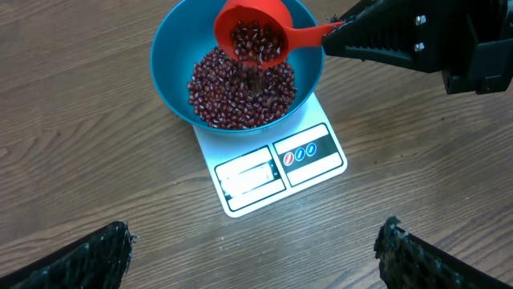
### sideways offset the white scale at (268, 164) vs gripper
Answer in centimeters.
right 1.3 cm

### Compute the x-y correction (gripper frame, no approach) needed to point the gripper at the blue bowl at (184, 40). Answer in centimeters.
left 8.1 cm, up 5.0 cm

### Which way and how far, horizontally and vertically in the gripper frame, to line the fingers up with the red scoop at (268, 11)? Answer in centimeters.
right 0.8 cm, up 7.6 cm

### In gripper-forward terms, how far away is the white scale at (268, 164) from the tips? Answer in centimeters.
19.0 cm

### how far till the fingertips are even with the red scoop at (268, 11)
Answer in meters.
0.138 m

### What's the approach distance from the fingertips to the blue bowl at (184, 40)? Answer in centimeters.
24.1 cm

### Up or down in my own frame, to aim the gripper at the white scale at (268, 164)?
down

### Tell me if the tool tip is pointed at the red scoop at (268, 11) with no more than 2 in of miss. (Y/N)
N

